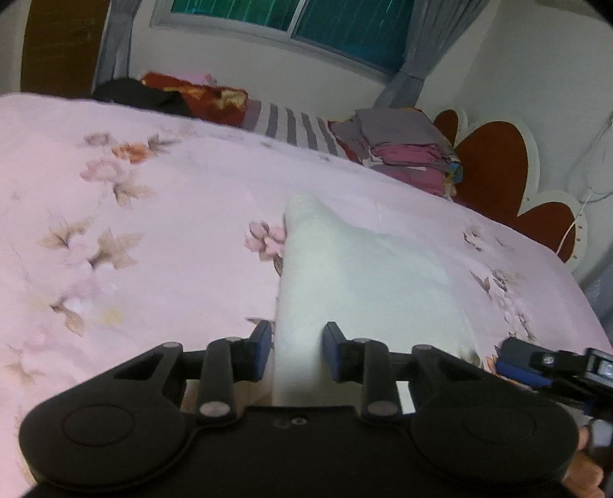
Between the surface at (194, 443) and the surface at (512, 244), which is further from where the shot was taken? the surface at (512, 244)
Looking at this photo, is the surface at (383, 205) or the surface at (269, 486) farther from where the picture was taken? the surface at (383, 205)
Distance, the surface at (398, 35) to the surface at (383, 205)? 175.0 cm
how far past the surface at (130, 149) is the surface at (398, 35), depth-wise 103.7 cm
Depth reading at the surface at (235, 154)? 36.1 cm
